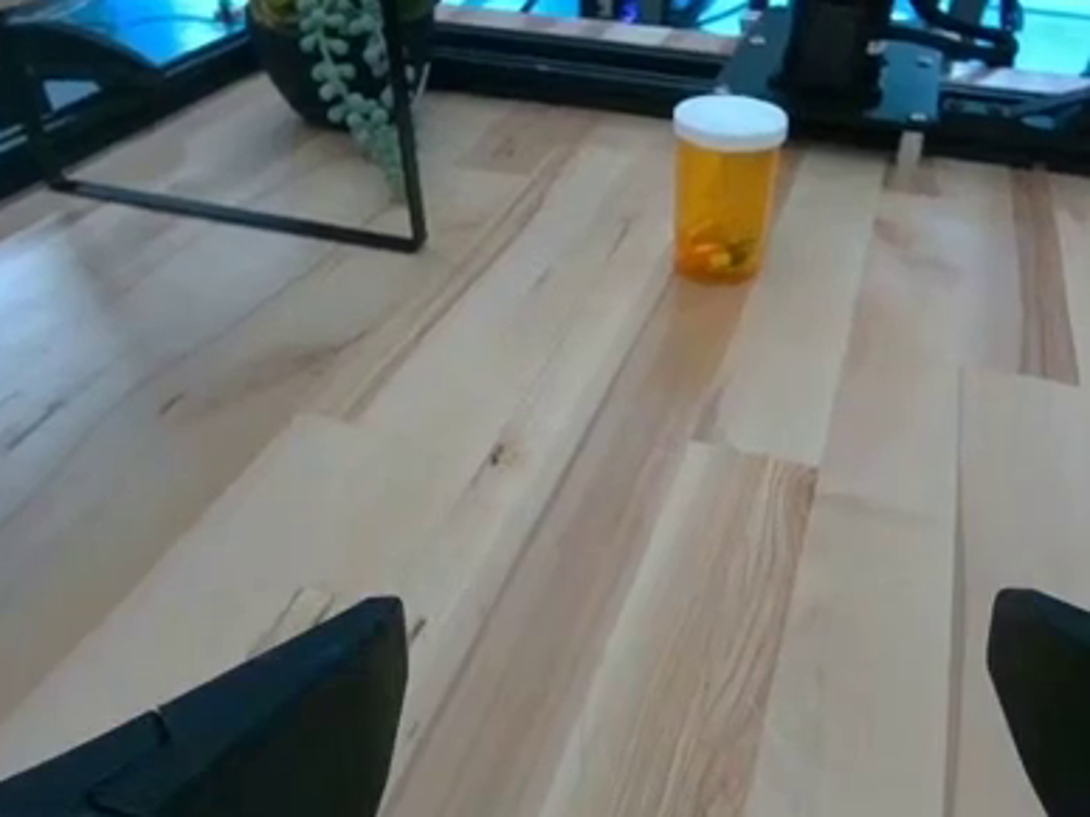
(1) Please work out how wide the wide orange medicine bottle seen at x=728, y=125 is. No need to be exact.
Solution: Roughly 4 cm.
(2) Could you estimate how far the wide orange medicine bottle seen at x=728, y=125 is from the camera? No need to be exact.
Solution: Roughly 36 cm.
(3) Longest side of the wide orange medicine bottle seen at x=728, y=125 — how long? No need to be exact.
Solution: Roughly 7 cm.
